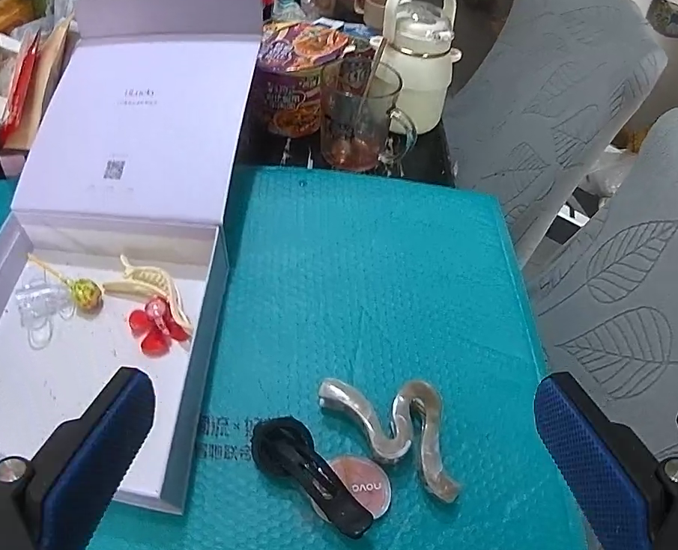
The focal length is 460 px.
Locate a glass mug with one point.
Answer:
(365,121)

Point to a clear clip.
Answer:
(39, 308)

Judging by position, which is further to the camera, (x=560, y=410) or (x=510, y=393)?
(x=510, y=393)

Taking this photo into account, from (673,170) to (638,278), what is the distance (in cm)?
11.6

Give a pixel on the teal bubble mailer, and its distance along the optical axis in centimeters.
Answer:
(380, 271), 41.8 centimeters

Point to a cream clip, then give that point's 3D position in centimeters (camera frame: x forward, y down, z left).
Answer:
(147, 282), at (37.2, 0.8, 16.4)

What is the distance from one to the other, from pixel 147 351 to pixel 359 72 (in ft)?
1.208

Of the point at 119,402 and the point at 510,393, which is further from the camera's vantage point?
the point at 510,393

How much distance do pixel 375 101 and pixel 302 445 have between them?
0.325 metres

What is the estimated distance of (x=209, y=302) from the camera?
34.8 centimetres

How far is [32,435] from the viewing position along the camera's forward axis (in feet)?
0.967

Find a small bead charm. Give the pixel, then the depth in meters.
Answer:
[88,293], 0.355 meters

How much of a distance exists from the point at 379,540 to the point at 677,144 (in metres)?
0.440

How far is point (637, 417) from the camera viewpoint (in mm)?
365

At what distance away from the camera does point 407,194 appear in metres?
0.466

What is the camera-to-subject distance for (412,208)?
458 millimetres

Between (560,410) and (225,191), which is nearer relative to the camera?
(560,410)

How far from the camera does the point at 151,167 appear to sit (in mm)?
377

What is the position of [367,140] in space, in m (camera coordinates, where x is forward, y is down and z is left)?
(0.476, -0.143, -0.031)

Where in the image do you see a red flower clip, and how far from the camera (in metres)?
(155, 323), 0.363 metres

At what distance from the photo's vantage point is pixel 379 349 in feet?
1.233

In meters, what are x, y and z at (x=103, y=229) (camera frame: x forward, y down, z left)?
(0.376, -0.038, 0.212)

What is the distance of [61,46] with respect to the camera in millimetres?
405
